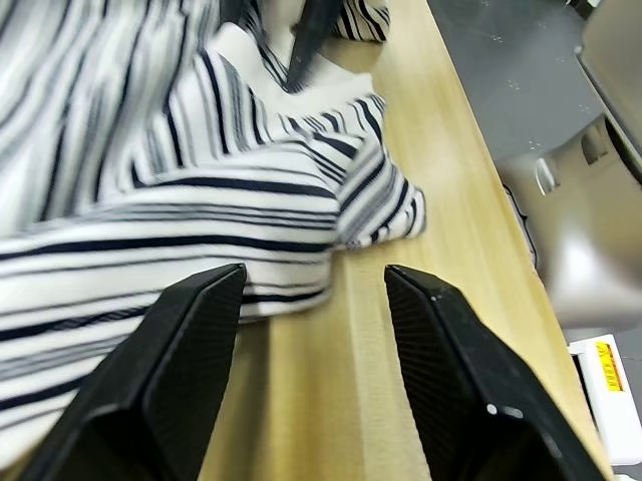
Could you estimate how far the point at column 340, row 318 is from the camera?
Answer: 11.7 centimeters
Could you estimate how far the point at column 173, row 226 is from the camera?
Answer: 10.2 centimeters
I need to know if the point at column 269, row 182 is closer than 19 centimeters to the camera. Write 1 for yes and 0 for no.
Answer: 1
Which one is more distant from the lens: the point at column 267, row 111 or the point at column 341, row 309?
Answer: the point at column 267, row 111
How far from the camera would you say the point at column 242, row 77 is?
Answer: 12.6 centimeters
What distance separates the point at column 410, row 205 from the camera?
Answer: 14.1 centimeters
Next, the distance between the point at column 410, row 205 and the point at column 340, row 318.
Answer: 6.3 centimeters
